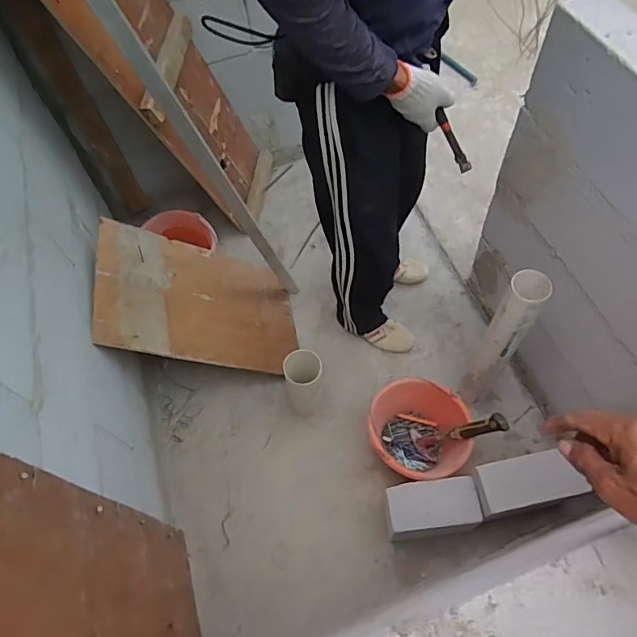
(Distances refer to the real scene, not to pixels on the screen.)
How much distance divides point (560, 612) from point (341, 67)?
69.9 cm

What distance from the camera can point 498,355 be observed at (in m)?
1.160

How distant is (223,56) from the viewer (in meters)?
1.520

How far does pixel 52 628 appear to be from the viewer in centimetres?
58.3

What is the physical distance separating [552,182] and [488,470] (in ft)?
2.075

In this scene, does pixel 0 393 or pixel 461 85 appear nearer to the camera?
pixel 0 393

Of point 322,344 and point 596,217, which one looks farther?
point 322,344

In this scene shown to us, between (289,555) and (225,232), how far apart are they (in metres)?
1.092

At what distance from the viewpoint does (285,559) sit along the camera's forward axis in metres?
1.194

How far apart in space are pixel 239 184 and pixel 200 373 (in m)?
0.685

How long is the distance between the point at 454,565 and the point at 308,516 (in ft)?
1.197

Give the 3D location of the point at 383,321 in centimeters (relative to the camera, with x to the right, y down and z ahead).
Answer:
(19.4, 0.8, 148.3)

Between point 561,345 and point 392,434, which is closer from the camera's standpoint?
point 561,345

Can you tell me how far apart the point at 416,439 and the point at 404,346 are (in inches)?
11.03

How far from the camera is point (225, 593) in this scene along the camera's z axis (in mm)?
1186

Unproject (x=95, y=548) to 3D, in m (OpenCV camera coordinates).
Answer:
(-0.342, 0.353, 0.762)

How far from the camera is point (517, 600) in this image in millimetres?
408

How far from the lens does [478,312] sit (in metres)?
1.563

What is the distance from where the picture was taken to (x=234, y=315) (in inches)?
55.54

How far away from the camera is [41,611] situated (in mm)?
574

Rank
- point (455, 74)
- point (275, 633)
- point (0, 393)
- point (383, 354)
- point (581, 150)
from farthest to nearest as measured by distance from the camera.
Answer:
point (455, 74) → point (383, 354) → point (275, 633) → point (581, 150) → point (0, 393)

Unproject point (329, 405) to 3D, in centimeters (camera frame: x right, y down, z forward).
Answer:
(3.1, 24.3, 139.1)

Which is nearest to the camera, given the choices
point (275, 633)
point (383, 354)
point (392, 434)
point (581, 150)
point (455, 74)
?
point (581, 150)
